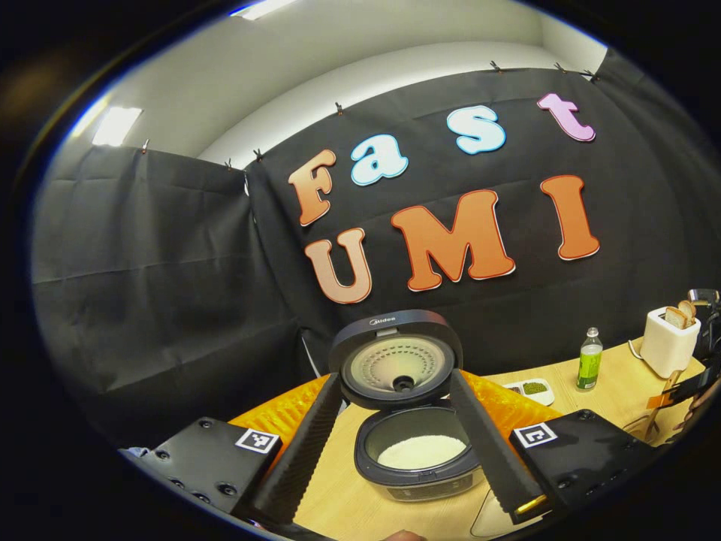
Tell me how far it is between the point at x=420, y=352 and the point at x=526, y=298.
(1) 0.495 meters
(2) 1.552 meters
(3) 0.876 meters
1
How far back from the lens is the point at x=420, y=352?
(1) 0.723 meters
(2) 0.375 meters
2
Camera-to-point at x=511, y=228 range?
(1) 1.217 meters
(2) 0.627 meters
2
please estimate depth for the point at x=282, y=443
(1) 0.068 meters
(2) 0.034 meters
1
